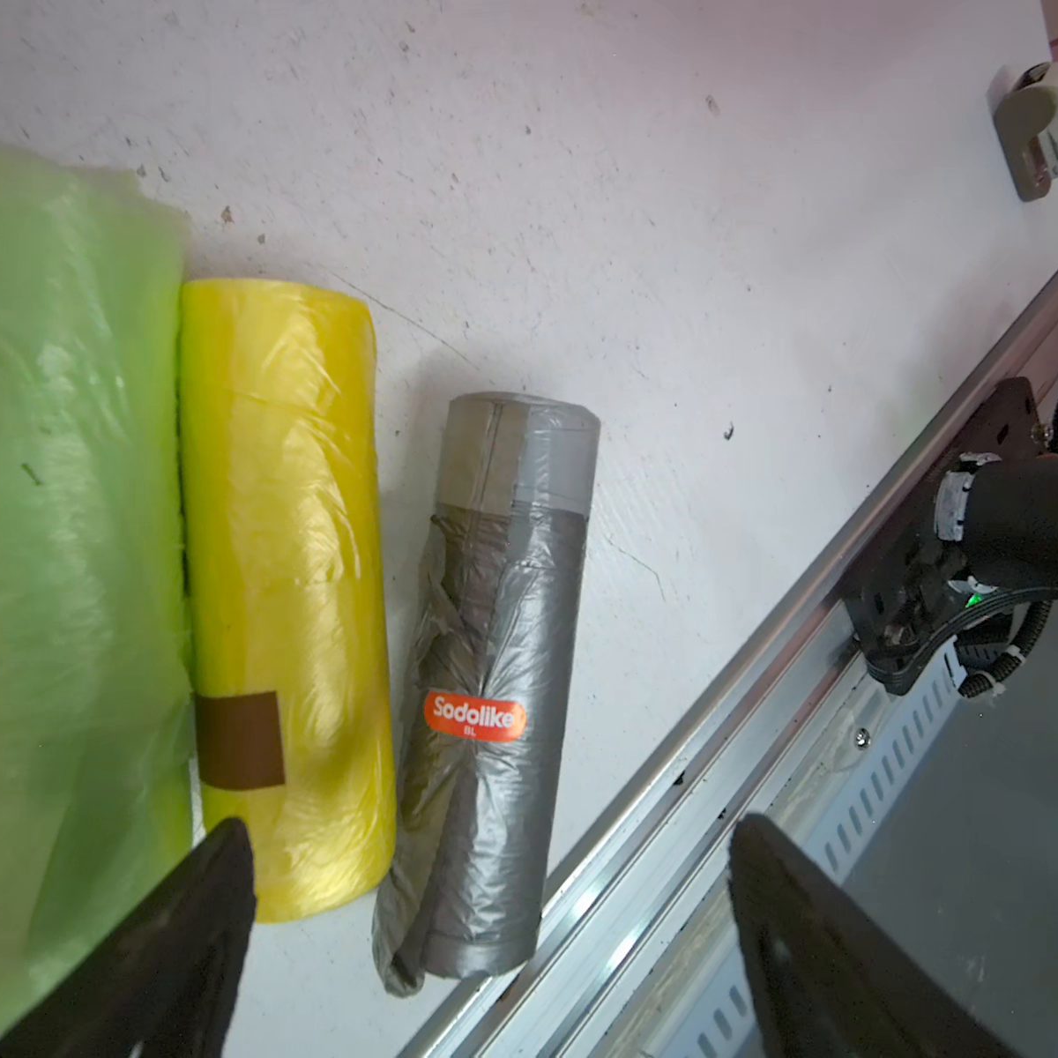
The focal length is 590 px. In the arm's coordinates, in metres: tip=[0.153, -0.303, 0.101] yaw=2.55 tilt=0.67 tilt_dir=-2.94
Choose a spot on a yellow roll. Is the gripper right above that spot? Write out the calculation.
Yellow roll: at (279, 343)
Spot straight below the gripper: (379, 746)
Error right in the image ≈ -0.024 m
Error up in the image ≈ 0.085 m
Image right, in the arm's axes = (cos(yaw), sin(yaw)) = (cos(2.55), sin(2.55)) = (-0.830, 0.558)
Image up, in the arm's axes = (-sin(yaw), cos(yaw)) = (-0.558, -0.830)
Move = error right * image right + error up * image up = -0.024 * (-0.830, 0.558) + 0.085 * (-0.558, -0.830) = (-0.028, -0.084) m
New position = tip + move = (0.153, -0.303) + (-0.028, -0.084) = (0.125, -0.387) m
Length of the move = sqrt((-0.028)^2 + (-0.084)^2) = 0.089 m
Lined up (within 0.02 m)? 0.089 >= 0.02, so no
